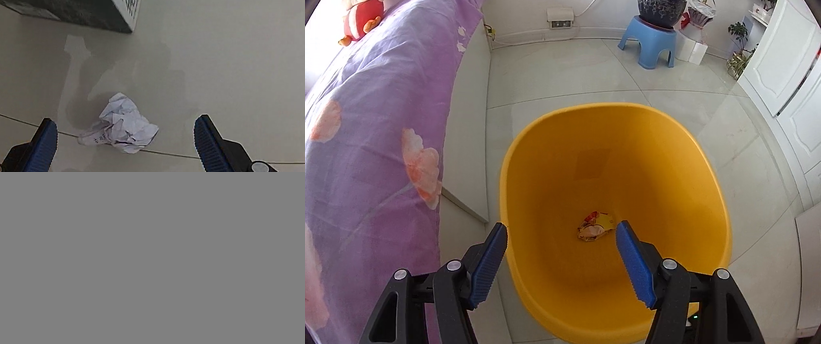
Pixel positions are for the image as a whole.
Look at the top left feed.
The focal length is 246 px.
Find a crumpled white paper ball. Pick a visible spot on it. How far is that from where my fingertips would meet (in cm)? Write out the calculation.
Where the fingertips would meet: pixel (129, 125), depth ≈ 12.9 cm
Crumpled white paper ball: pixel (124, 125), depth ≈ 23.7 cm
Ahead = object depth - fingertip depth = 23.7 - 12.9 = 10.8 cm
Right of the fingertips ≈ -0.4 cm
Down from the fingertips ≈ 3.1 cm
Distance = √(ahead² + right² + down²) = √(10.8² + (-0.4)² + 3.1²) = 11.2 cm
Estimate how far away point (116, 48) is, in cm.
24.8
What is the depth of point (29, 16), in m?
0.27
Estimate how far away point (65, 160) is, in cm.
24.5
